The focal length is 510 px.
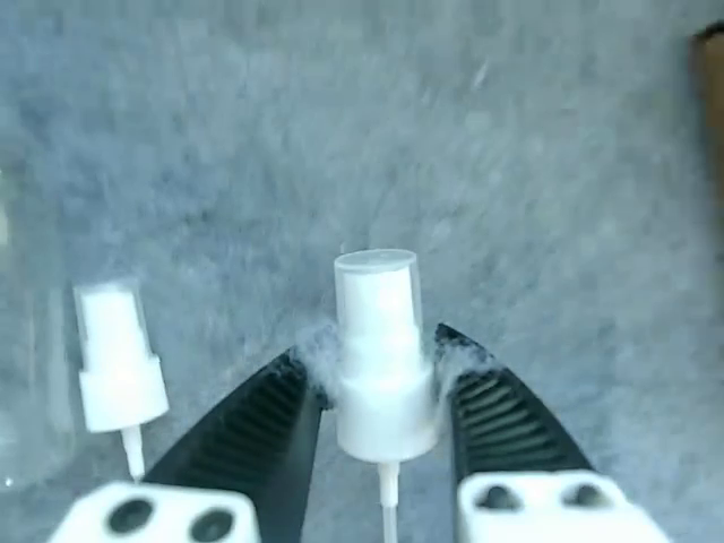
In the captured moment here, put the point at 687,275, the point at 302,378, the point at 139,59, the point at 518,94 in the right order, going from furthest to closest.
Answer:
1. the point at 687,275
2. the point at 518,94
3. the point at 139,59
4. the point at 302,378

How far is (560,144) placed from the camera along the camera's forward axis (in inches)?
7.23

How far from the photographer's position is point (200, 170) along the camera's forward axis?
6.32 inches

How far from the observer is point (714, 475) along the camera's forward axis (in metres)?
0.21

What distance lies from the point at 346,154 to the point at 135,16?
0.245 ft

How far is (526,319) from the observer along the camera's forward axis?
188mm

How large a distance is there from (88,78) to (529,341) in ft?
0.56

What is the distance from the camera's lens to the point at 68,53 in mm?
150

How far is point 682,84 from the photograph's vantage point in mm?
190

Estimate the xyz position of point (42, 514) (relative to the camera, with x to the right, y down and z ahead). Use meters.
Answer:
(-0.100, 0.076, 0.159)

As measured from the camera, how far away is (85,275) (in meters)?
0.16

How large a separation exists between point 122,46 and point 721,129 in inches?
8.38

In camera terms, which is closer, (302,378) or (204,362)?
(302,378)

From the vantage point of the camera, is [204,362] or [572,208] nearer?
[204,362]

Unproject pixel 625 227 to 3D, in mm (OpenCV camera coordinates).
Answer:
(98, -16, 192)

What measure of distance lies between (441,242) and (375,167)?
3.5 centimetres

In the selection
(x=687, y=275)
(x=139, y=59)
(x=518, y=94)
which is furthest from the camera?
(x=687, y=275)

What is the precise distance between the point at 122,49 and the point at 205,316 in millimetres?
84

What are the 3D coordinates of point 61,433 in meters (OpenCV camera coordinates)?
(-0.093, 0.050, 0.159)

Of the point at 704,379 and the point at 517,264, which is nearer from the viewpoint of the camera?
the point at 517,264

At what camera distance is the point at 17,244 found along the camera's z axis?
15.3cm

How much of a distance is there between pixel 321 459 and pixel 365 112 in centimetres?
11.8

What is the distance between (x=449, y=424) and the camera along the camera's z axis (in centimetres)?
10.1
